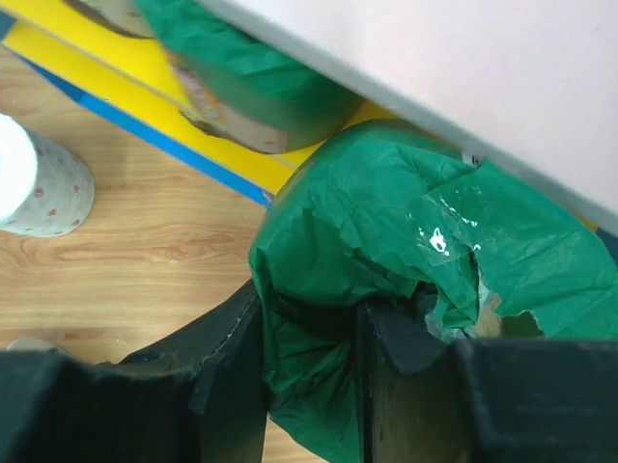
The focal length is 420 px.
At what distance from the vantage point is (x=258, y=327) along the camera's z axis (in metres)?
0.12

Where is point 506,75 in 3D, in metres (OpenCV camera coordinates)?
(0.057, -0.045, 0.115)

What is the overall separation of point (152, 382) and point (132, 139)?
0.53m

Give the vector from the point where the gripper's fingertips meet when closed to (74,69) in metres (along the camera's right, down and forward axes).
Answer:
(-0.215, -0.165, 0.236)

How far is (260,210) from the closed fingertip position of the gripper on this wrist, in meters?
0.38

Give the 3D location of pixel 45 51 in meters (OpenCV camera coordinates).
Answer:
(-0.239, -0.164, 0.386)

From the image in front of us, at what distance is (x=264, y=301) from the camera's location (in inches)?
4.67

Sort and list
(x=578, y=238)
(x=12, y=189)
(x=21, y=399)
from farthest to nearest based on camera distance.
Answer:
1. (x=12, y=189)
2. (x=578, y=238)
3. (x=21, y=399)

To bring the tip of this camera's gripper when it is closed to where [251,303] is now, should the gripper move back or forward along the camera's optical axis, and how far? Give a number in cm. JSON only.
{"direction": "back", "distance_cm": 3.8}

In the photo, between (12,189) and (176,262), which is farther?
(176,262)

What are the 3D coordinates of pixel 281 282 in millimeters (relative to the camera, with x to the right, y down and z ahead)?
(-7, 14, 116)

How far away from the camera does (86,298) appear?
1.643ft

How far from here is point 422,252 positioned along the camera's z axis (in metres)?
0.11

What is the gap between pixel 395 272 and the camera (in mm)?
108

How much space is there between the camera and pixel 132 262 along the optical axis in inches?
19.98

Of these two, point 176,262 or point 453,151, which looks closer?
point 453,151

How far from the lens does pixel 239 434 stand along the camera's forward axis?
100 millimetres

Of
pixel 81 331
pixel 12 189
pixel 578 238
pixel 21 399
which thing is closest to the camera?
pixel 21 399

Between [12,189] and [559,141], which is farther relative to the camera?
[12,189]

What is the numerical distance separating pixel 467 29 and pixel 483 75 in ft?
0.05

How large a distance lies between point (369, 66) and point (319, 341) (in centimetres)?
8.1

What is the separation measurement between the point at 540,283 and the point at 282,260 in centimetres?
6.9

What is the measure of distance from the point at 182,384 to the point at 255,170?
12.63 inches

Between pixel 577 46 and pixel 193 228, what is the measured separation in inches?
18.00

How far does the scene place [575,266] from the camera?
106 millimetres

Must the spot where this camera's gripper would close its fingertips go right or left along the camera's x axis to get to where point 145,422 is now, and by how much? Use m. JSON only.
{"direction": "left", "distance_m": 0.024}

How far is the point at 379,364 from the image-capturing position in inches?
3.04
